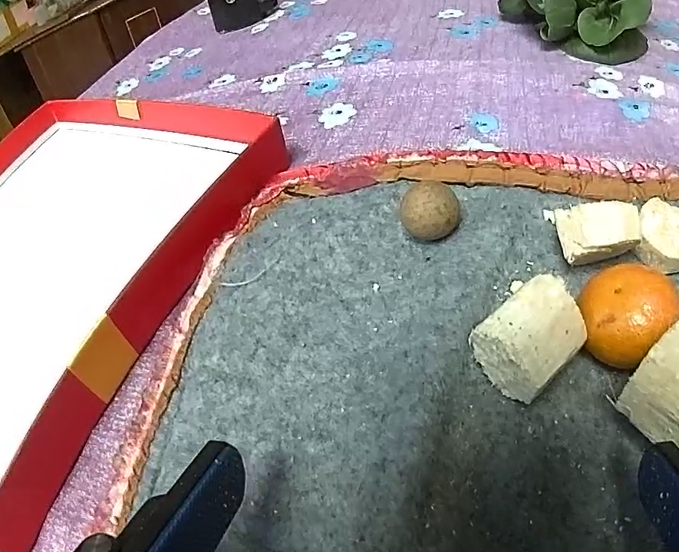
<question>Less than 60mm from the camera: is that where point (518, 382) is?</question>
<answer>No</answer>
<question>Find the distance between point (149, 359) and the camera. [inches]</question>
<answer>6.8in</answer>
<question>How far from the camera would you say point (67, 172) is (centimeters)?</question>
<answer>29.9cm</answer>
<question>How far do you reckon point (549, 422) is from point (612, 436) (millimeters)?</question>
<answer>20mm</answer>
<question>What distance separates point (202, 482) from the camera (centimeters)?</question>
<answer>9.4cm</answer>
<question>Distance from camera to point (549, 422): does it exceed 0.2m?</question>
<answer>No</answer>
